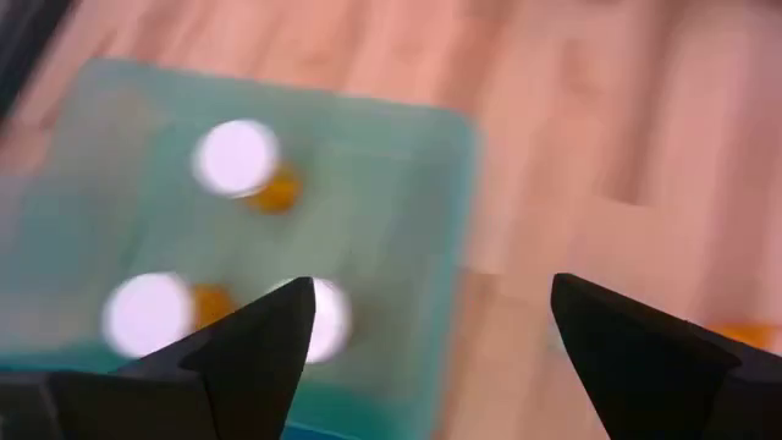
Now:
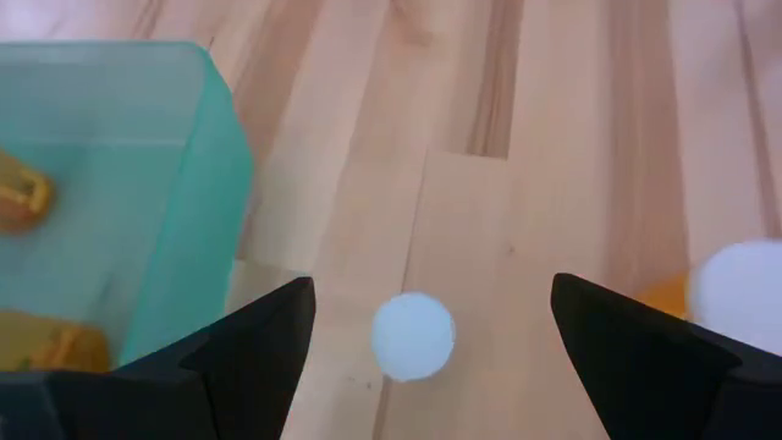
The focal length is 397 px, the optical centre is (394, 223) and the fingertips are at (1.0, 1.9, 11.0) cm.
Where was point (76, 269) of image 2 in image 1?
[321, 244]
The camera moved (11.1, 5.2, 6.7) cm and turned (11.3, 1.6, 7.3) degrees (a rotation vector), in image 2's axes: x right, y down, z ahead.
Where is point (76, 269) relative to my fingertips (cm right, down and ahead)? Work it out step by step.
In image 1: (321, 244)
Lens distortion: small
Without the rotation = (321, 244) rotated by (-11.3, -1.6, -7.3) degrees = (315, 335)
Shift in x = 315 − 76 = 239 px
Pixels from centre = 315 − 394 = -79 px
Depth = (focal length × move right − pixels from centre × move ahead) ÷ shift = (397 × 11.1 − (-79) × 6.7) ÷ 239 = (4406.7 − (-529.3)) ÷ 239 = 4936 ÷ 239 = 20.7 cm
Right of the camera ≈ -16.8 cm
Down from the camera ≈ 2.4 cm
Offset = (right, down, depth) − fingertips = (-16.8, 2.4, 20.7) − (1.0, 1.9, 11.0) = (-17.8, 0.5, 9.7) cm
Between the fingers? no
